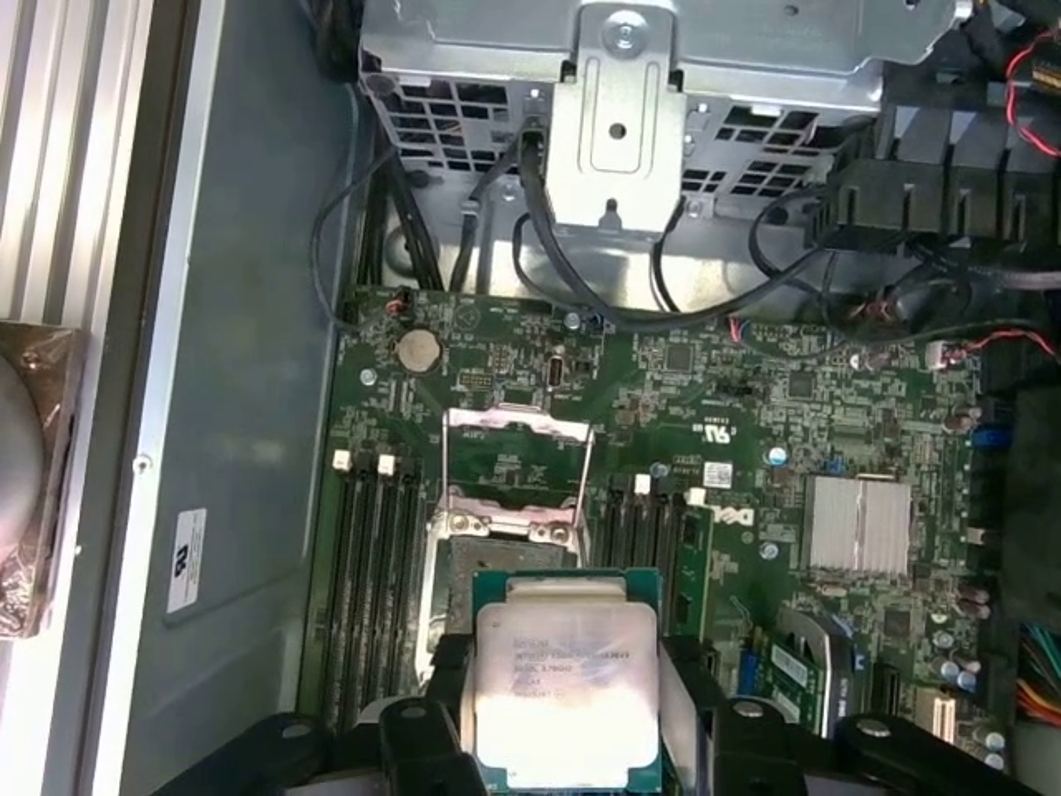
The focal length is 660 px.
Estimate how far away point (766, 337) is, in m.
0.31
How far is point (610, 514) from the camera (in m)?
0.30
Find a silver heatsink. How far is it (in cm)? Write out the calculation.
Position in the image: (856, 531)
Endpoints: (808, 521), (909, 529)
Apparent size = √((909 − 808)² + (529 − 521)²) = 101 px
Physical size ≈ 4.6 cm
Distance from the camera = focal length × physical size ÷ apparent size = 660 × 4.6 ÷ 101 = 30.1 cm
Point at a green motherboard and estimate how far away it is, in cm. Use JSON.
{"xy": [720, 435], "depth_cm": 30.8}
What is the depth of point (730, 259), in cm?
32.8
